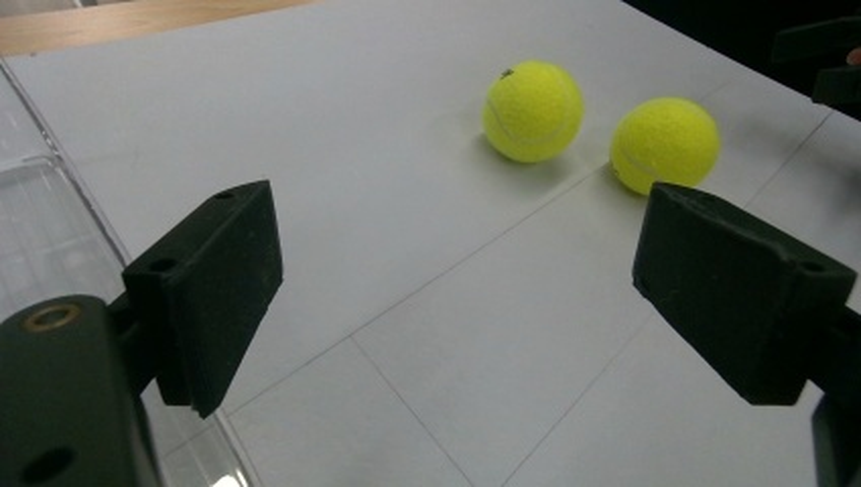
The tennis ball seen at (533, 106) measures 6 cm across.
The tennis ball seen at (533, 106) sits 27 cm from the camera.
